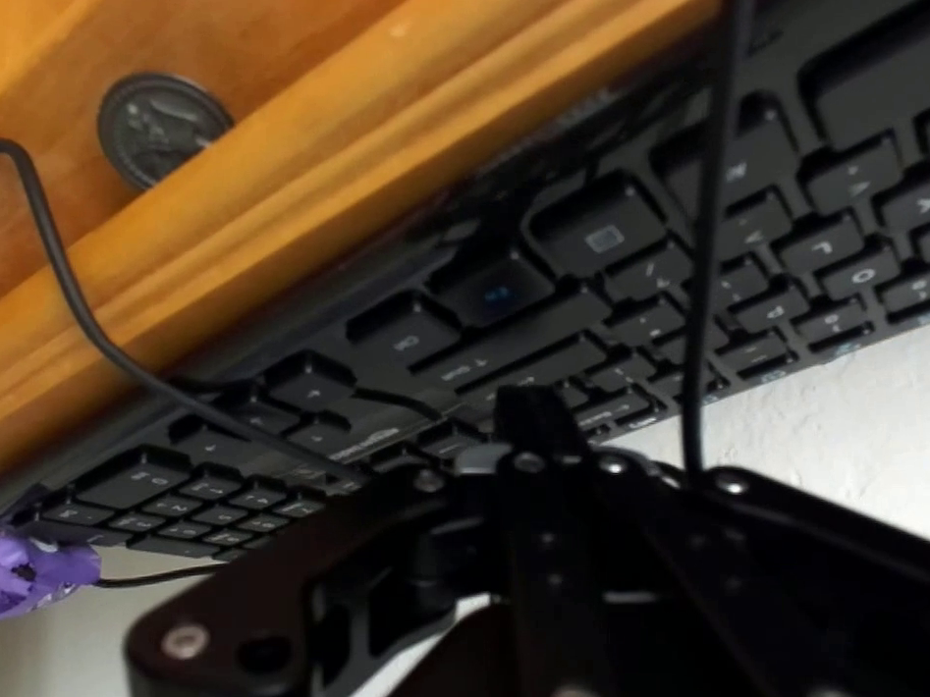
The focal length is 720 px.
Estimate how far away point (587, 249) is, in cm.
13.7
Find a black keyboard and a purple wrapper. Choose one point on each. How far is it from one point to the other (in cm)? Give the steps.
Black keyboard: pixel (518, 291), depth ≈ 14.6 cm
Purple wrapper: pixel (24, 572), depth ≈ 24.2 cm
Difference in the image plane ≈ 17.2 cm
Depth difference = 24.2 − 14.6 = 9.6 cm
Total distance = √(difference in the image plane² + depth difference²) = √(17.2² + 9.6²) = 19.7 cm
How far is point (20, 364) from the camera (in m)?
0.18
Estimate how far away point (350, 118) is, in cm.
13.1
